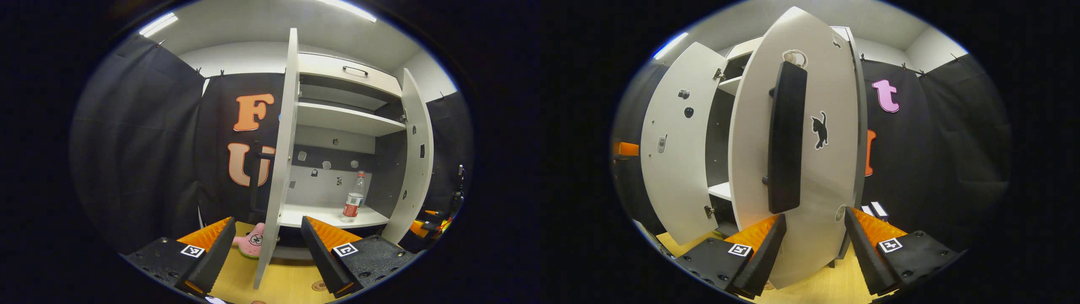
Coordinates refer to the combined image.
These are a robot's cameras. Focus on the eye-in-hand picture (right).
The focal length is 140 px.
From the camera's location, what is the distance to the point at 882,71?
722mm

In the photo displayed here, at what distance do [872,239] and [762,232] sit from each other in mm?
92

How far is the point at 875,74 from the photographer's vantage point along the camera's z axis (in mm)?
731

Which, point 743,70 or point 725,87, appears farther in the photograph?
point 743,70

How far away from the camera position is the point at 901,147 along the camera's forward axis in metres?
0.70

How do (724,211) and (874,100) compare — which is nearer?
(724,211)

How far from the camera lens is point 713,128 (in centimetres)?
39.8

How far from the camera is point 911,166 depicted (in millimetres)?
689

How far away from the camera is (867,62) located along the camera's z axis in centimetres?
74.9

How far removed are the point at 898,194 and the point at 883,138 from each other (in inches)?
16.87

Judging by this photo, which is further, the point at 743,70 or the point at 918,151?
the point at 918,151

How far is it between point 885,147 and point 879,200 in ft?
1.24

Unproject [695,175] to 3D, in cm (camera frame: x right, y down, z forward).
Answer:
(-37.0, 7.5, 31.3)

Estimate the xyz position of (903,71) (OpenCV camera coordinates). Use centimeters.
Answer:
(74.9, -77.3, 68.7)

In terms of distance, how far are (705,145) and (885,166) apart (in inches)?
35.24

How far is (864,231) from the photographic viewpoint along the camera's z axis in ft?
0.29

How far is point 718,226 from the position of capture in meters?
0.39
